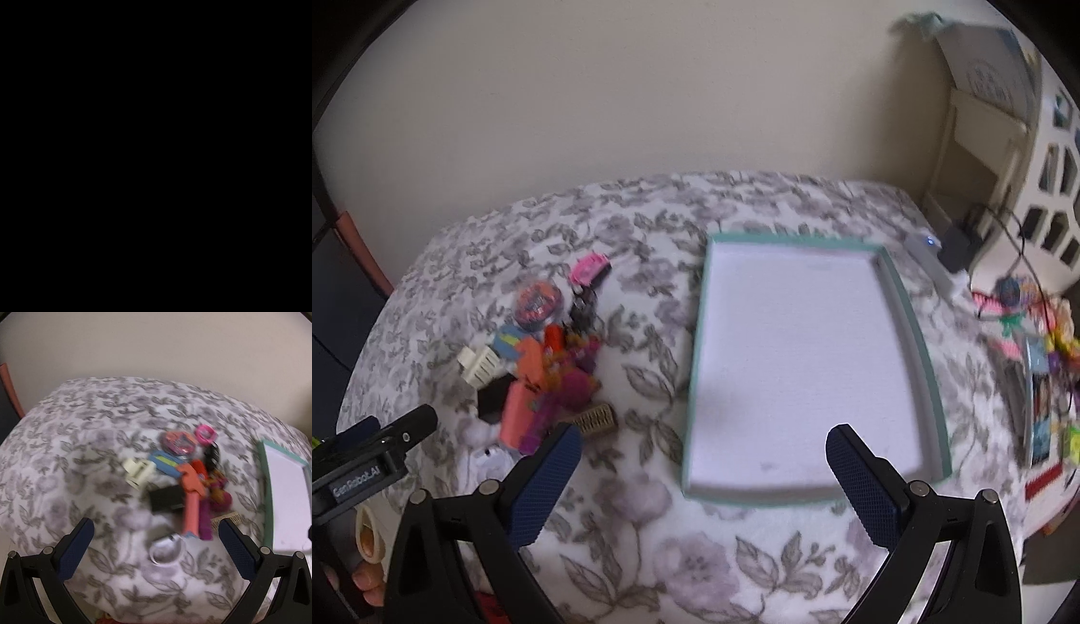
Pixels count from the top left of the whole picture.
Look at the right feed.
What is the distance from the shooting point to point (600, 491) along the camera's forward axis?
0.222 meters

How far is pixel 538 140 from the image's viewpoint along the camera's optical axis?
464 mm

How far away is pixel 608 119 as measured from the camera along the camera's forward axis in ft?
1.447

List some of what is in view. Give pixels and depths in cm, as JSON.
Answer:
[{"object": "floral bedspread", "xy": [647, 552], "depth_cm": 18.9}]

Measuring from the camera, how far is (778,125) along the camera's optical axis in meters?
0.435

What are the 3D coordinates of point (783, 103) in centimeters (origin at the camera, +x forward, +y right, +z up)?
(39.8, 15.1, 43.0)

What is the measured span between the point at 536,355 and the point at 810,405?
27.8 cm

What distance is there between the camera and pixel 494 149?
46.7cm

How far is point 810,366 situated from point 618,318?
0.693ft

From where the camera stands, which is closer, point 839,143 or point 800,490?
point 800,490

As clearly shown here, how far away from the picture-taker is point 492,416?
0.245m

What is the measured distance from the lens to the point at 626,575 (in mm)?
177

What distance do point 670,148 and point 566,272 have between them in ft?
1.068

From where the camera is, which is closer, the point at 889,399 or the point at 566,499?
the point at 566,499

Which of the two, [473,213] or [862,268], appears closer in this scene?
[862,268]

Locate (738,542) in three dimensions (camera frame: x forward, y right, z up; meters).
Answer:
(0.190, 0.029, -0.159)

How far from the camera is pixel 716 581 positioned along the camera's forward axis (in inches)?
6.78

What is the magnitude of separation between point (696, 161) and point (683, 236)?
235 millimetres
